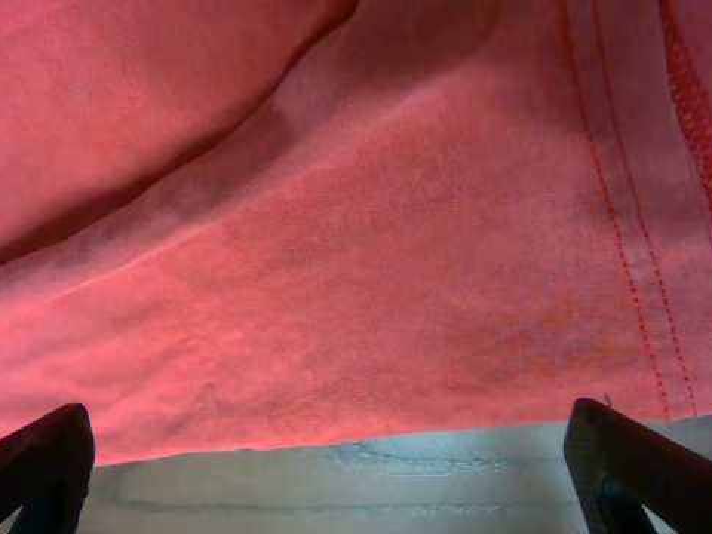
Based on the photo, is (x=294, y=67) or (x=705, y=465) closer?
(x=705, y=465)

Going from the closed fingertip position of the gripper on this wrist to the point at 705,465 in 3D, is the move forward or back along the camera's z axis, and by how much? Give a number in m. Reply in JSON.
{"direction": "back", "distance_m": 0.025}

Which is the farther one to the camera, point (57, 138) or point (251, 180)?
point (57, 138)

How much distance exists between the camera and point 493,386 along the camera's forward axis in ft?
0.515

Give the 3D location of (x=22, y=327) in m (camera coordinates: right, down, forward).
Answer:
(-0.138, 0.025, 0.190)

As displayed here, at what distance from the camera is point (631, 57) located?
112mm

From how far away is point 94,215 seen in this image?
0.161m

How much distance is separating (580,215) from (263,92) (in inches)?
3.64

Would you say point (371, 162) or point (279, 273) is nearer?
point (371, 162)

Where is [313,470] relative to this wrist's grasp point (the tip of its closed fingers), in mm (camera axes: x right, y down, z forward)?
(-11, 50, 103)

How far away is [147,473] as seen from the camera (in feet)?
0.728

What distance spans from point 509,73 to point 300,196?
0.065 m

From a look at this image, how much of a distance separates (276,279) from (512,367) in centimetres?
8.0

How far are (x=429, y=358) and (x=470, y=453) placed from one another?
0.046 m

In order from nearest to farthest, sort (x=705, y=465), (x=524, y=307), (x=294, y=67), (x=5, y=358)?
(x=705, y=465) < (x=294, y=67) < (x=524, y=307) < (x=5, y=358)

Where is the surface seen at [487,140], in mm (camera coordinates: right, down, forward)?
(34, -33, 128)

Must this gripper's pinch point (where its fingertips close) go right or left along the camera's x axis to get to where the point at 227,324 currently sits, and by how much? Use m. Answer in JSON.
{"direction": "left", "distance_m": 0.039}

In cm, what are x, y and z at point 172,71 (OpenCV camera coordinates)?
(-5.3, -5.6, 13.5)

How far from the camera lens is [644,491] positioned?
7.6 cm

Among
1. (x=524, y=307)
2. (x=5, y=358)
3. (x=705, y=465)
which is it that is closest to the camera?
(x=705, y=465)

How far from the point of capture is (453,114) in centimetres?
12.7

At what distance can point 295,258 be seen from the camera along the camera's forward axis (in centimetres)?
15.3

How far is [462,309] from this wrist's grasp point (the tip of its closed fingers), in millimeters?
71

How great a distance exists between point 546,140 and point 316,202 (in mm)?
64

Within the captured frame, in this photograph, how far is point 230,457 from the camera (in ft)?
0.673

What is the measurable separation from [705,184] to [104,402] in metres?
0.221

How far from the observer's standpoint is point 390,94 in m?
0.111
